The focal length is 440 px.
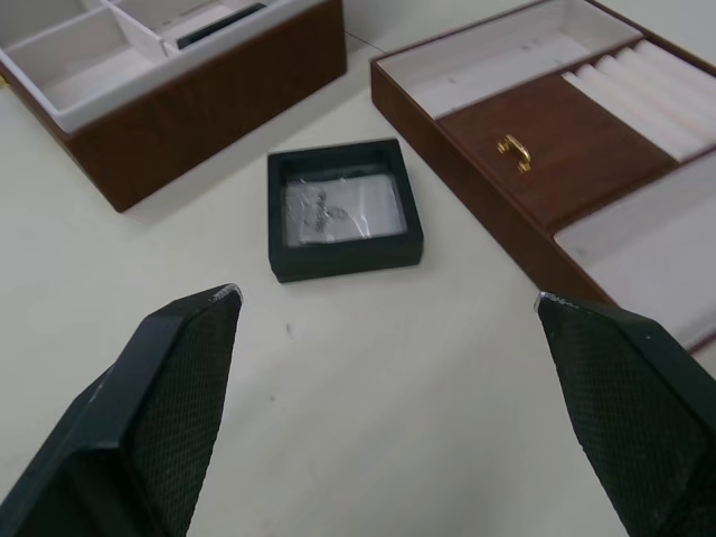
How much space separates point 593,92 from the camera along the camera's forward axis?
0.707 feet

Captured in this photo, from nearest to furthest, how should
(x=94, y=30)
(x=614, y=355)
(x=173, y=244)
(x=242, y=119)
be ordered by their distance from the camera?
(x=614, y=355) < (x=173, y=244) < (x=242, y=119) < (x=94, y=30)

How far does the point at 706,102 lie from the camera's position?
0.666ft

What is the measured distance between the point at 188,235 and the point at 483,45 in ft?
0.67

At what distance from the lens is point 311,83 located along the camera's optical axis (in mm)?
262

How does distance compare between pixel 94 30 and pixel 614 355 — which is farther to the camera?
pixel 94 30

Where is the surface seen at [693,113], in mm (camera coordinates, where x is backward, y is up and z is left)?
(-199, 72, -156)

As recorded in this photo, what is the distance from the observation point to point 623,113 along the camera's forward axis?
205mm

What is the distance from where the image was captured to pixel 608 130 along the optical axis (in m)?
0.20

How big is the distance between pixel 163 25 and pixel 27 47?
0.09m

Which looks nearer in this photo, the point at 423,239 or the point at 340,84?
the point at 423,239

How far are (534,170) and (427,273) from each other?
0.06m

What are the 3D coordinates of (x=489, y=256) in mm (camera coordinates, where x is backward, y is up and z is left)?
(-198, 6, -61)

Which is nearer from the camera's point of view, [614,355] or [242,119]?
[614,355]

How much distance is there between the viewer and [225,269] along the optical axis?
0.20m

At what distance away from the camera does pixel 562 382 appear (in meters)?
0.09

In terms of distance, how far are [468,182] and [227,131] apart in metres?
0.13

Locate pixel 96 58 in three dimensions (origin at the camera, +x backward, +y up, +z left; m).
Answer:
(-0.293, 0.143, 0.175)

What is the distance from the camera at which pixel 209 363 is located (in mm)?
80

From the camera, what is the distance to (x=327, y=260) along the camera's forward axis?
0.19m

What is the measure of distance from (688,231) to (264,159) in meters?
0.21

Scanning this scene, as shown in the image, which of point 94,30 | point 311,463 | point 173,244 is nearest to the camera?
point 311,463
